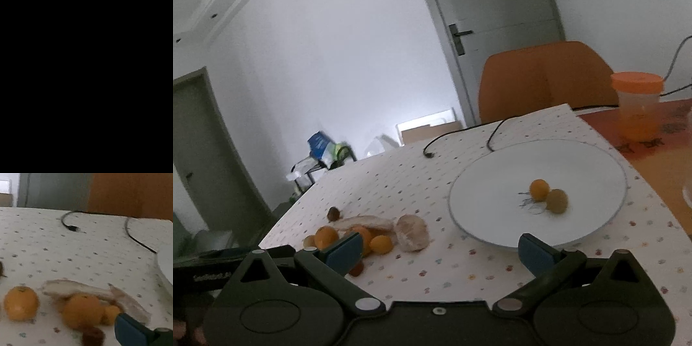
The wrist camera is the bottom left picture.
* **dist pixel column 119, row 203 to the small reddish fruit located at column 93, row 338 (cm):** 62.6
* **the small reddish fruit located at column 93, row 338 distance from viewpoint (cm):** 23.0
* **depth reading for the banana located at column 79, row 290 (cm):** 27.3
* **distance from the banana located at column 79, row 290 to pixel column 9, row 328 (cm):** 8.9
* **camera range to pixel column 9, row 195 (cm):** 157.4
* **extra depth of pixel column 78, row 178 over pixel column 48, row 297 (cm):** 140.7
